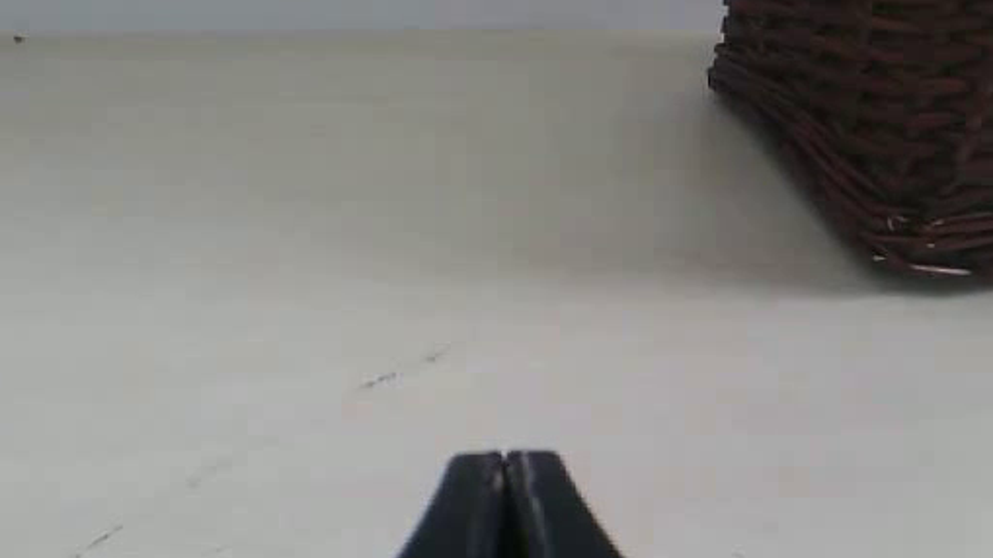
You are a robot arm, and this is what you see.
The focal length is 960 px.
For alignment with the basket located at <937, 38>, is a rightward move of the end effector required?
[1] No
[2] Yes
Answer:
2
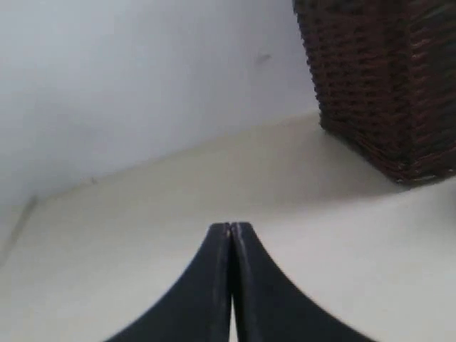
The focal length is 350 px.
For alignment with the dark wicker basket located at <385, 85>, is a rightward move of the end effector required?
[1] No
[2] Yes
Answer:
2
